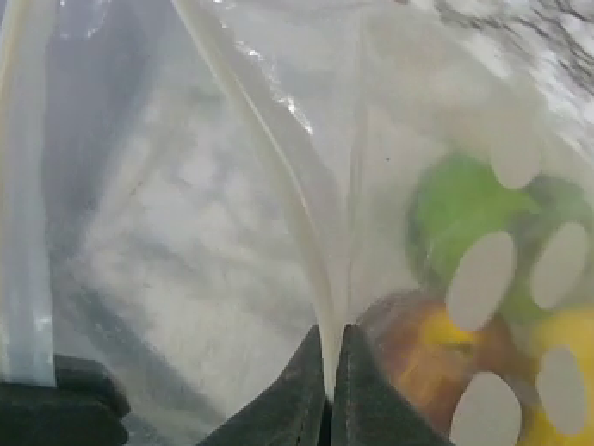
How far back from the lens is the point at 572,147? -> approximately 35 cm
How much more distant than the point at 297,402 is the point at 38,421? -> approximately 3 cm
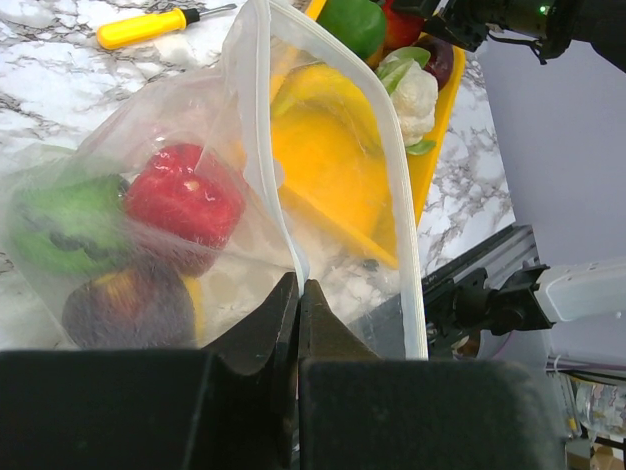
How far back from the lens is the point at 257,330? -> approximately 9 cm
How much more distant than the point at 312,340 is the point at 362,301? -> approximately 42 cm
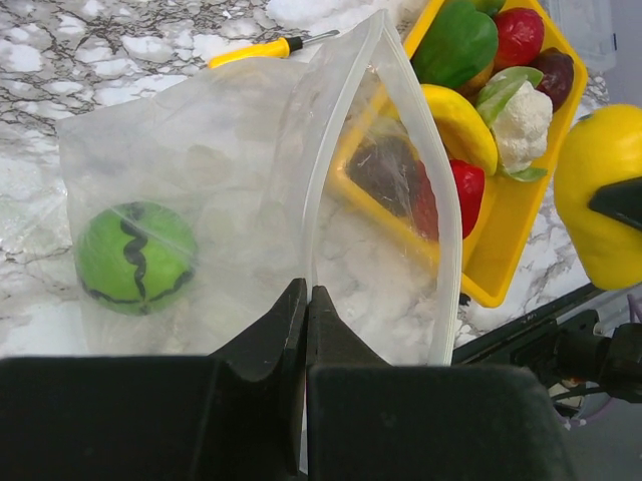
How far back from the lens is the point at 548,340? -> approximately 55 cm
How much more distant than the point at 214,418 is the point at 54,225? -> approximately 26 cm
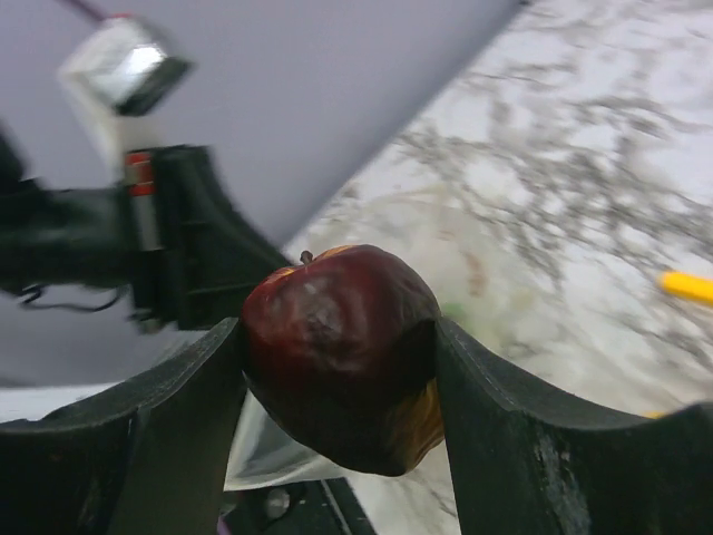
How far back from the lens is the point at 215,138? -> approximately 61 cm
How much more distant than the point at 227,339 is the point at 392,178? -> approximately 52 cm
